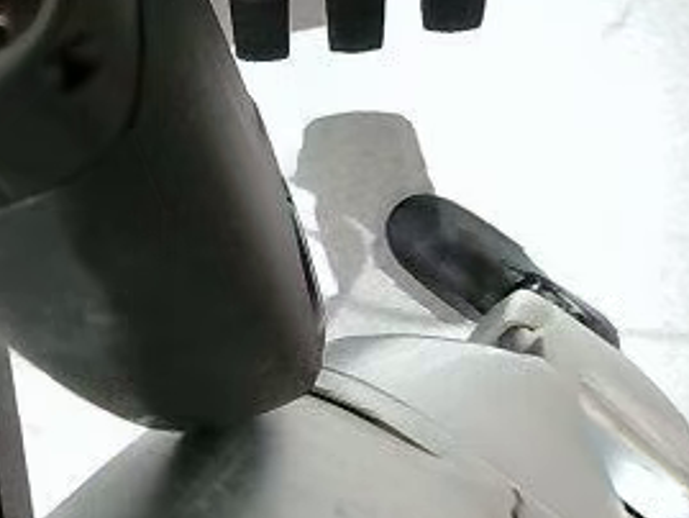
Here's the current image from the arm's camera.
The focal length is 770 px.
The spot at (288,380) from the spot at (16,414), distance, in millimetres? approximately 705 millimetres
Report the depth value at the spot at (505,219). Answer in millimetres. approximately 656 millimetres
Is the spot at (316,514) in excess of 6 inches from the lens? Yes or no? no
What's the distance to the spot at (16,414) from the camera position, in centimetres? approximately 72.3 centimetres
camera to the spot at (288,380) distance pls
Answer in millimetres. approximately 99 millimetres
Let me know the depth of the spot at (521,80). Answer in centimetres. approximately 64.7 centimetres
